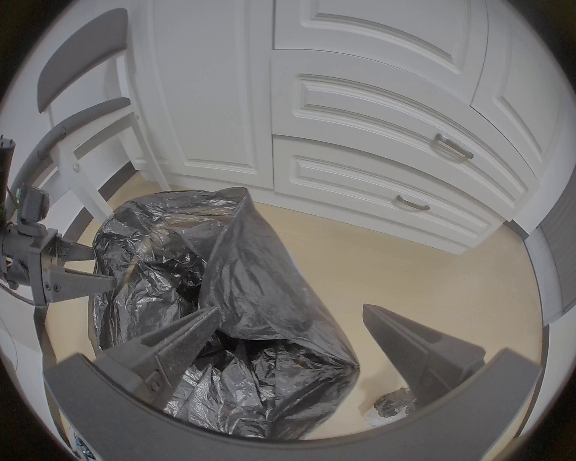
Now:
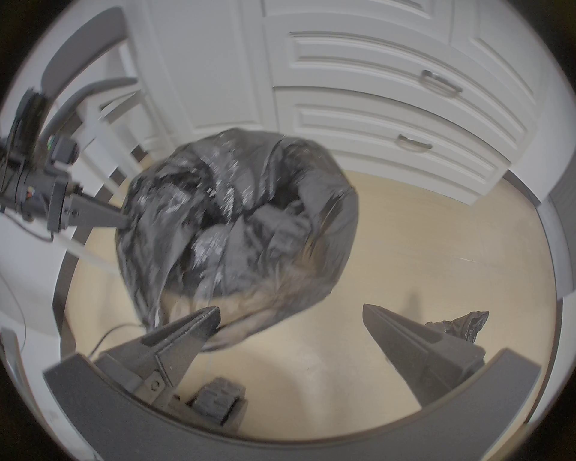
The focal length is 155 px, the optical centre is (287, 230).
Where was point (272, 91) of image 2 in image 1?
[271, 138]
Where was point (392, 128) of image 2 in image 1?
[391, 189]
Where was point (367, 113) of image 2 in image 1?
[368, 173]
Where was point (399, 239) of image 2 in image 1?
[385, 300]
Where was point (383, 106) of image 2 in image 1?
[385, 167]
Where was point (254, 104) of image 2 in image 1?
[250, 149]
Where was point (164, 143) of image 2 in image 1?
[153, 168]
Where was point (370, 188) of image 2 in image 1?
[361, 243]
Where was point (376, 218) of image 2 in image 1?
[365, 278]
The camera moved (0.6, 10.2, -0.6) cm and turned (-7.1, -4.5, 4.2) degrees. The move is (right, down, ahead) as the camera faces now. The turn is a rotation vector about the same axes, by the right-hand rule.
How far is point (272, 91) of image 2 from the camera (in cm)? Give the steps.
Same point in image 1: (271, 138)
Lens distortion: too large to triangulate
Depth by eye ≈ 32.2 cm
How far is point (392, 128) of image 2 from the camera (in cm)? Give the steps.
Same point in image 1: (391, 189)
Lens distortion: too large to triangulate
Depth by eye ≈ 31.9 cm
